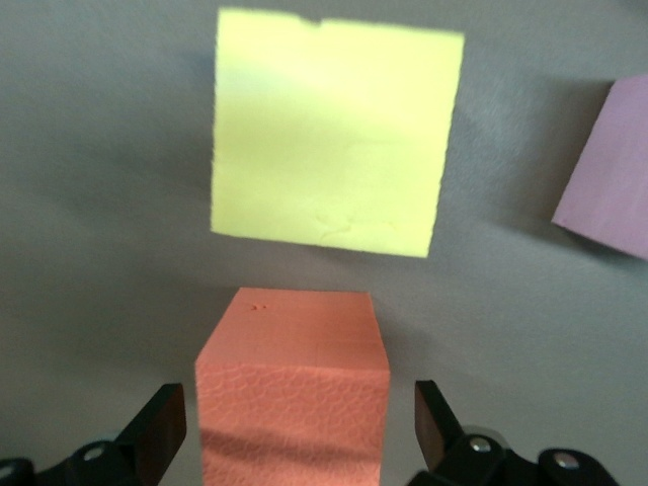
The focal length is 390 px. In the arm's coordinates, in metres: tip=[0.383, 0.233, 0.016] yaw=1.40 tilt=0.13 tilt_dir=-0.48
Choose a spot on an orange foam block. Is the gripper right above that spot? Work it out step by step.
Orange foam block: at (294, 369)
Spot straight below the gripper: (300, 387)
Gap right in the picture ≈ 0.003 m
Gap up in the picture ≈ 0.032 m
Picture right, in the arm's axes = (cos(yaw), sin(yaw)) = (cos(1.40), sin(1.40)) = (0.170, 0.985)
Picture up, in the arm's axes = (-sin(yaw), cos(yaw)) = (-0.985, 0.170)
Move = gap right × picture right + gap up × picture up = 0.003 × (0.170, 0.985) + 0.032 × (-0.985, 0.170) = (-0.031, 0.008) m
Goal = tip + move = (0.383, 0.233) + (-0.031, 0.008) = (0.352, 0.241) m
Distance to move = √((-0.031)² + 0.008²) = 0.032 m
Lined up (within 0.02 m)? 0.032 ≥ 0.02, so no
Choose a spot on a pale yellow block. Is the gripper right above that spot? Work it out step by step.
Pale yellow block: at (331, 127)
Spot straight below the gripper: (300, 387)
Gap right in the picture ≈ 0.015 m
Gap up in the picture ≈ 0.102 m
Picture right, in the arm's axes = (cos(yaw), sin(yaw)) = (cos(1.40), sin(1.40)) = (0.170, 0.985)
Picture up, in the arm's axes = (-sin(yaw), cos(yaw)) = (-0.985, 0.170)
Move = gap right × picture right + gap up × picture up = 0.015 × (0.170, 0.985) + 0.102 × (-0.985, 0.170) = (-0.098, 0.032) m
Goal = tip + move = (0.383, 0.233) + (-0.098, 0.032) = (0.285, 0.265) m
Distance to move = √((-0.098)² + 0.032²) = 0.103 m
Lined up (within 0.02 m)? 0.103 ≥ 0.02, so no
